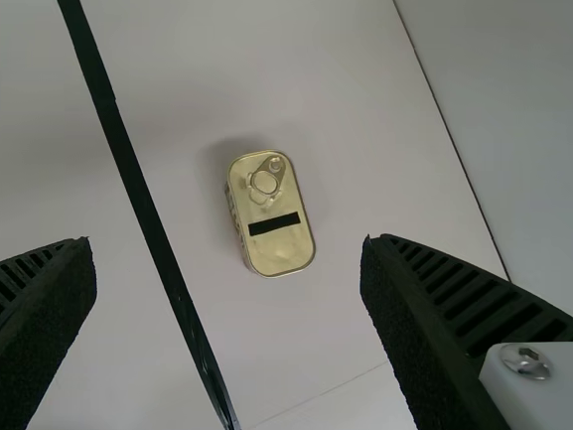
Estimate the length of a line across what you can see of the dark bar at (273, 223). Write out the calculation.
Actual size ≈ 4.1 cm
Endpoints: (249, 230), (298, 217)
Size in the image = sqrt((298 - 249)^2 + (230 - 217)^2) = 51 px
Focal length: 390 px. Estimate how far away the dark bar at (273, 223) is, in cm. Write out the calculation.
Distance from the camera = focal length * actual size / size in the image = 390 * 4.1 / 51 = 31.4 cm
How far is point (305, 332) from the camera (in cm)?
35.6
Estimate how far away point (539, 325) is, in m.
0.07
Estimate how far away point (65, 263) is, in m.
0.10
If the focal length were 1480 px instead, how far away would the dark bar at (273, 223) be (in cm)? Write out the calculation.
Distance from the camera = focal length * actual size / size in the image = 1480 * 4.1 / 51 = 119.0 cm
